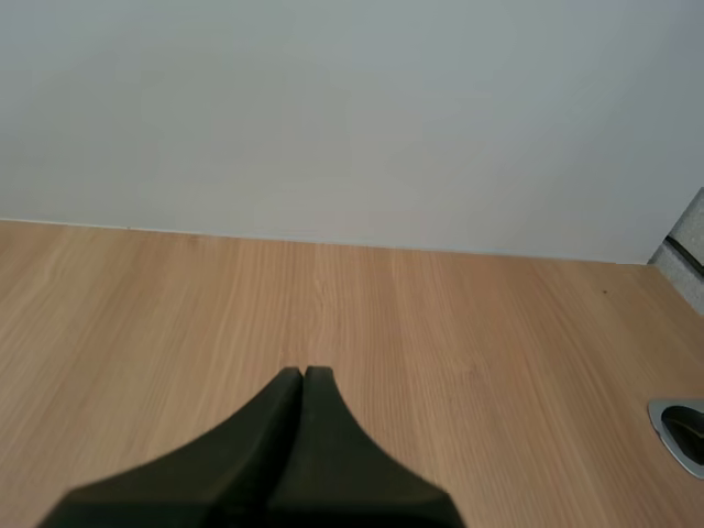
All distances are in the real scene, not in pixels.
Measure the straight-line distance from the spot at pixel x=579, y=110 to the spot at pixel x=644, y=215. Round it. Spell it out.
Seventeen centimetres
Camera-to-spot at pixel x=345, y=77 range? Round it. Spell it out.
Thirty-six centimetres
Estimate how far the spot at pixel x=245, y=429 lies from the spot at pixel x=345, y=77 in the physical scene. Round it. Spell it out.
Thirty-four centimetres
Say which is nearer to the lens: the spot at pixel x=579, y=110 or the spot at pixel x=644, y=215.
The spot at pixel x=579, y=110
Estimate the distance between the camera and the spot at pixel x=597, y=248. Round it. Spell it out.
Fifty centimetres
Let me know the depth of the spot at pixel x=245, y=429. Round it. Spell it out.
Eight centimetres
